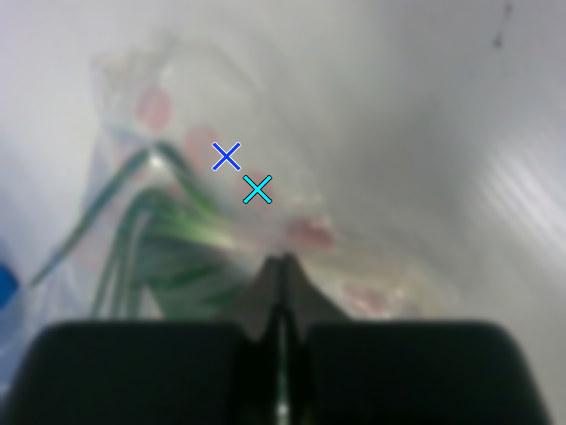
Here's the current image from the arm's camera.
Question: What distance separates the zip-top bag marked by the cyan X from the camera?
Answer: 17.7 centimeters

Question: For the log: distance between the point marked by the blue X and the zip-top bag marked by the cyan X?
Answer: 2.5 centimeters

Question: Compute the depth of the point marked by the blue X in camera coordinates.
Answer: 18.1 centimeters

